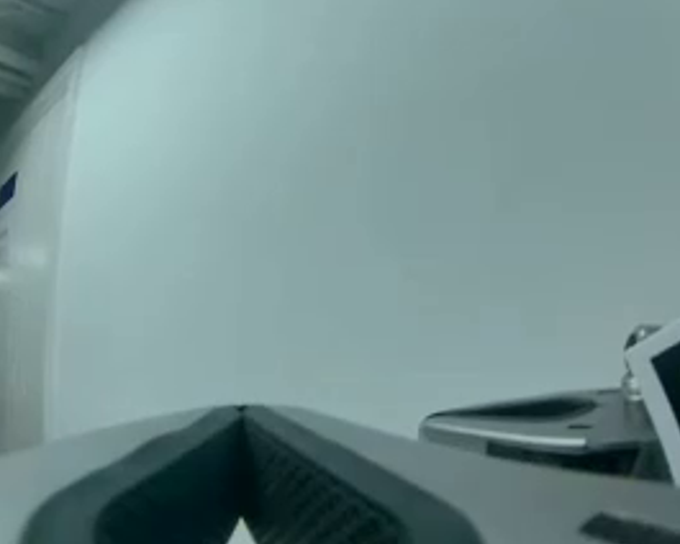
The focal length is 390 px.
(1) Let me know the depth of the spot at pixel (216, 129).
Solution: roughly 575 millimeters
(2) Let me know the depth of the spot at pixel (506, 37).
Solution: roughly 400 millimeters
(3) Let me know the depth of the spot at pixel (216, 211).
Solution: roughly 568 millimeters
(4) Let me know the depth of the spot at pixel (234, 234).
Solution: roughly 551 millimeters
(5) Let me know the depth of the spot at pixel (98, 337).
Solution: roughly 692 millimeters
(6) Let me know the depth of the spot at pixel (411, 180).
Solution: roughly 447 millimeters
